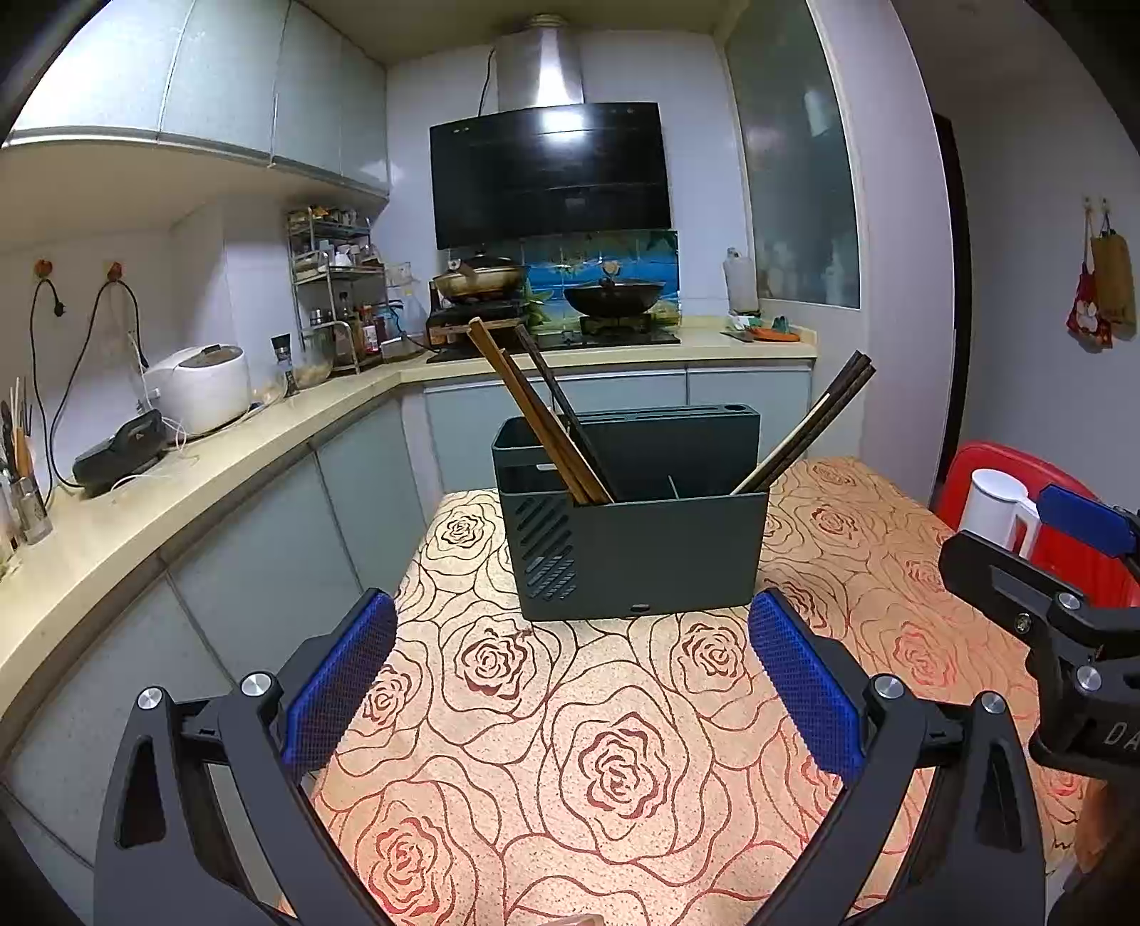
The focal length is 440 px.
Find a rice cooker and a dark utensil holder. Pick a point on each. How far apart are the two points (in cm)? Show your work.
Rice cooker: pixel (199, 387), depth ≈ 72.5 cm
Dark utensil holder: pixel (678, 545), depth ≈ 33.6 cm
Offset across the image ≈ 96.0 cm
Depth offset = 72.5 - 33.6 = 38.9 cm
Distance = sqrt(offset across the image^2 + depth offset^2) = sqrt(96.0^2 + 38.9^2) = 103.6 cm
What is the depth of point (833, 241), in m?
0.865
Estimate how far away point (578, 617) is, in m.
0.372
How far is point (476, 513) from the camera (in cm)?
57.4
